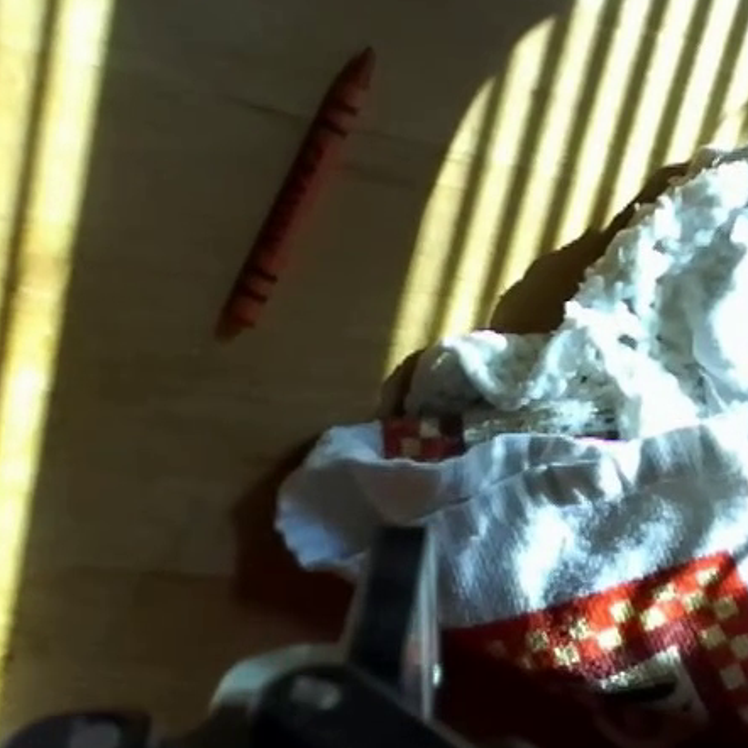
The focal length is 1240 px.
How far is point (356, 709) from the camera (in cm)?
11.3
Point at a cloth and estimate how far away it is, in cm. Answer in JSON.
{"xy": [667, 473], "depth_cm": 36.2}
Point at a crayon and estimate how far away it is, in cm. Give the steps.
Pixel: (295, 197)
Edges: (228, 339), (368, 48)
Apparent span = √((368 - 228)² + (339 - 48)²) = 323 px
Actual span ≈ 9.2 cm
Depth = focal length × actual span / apparent span = 1240 × 9.2 / 323 = 35.3 cm
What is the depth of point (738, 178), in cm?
36.5
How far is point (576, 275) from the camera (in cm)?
39.8
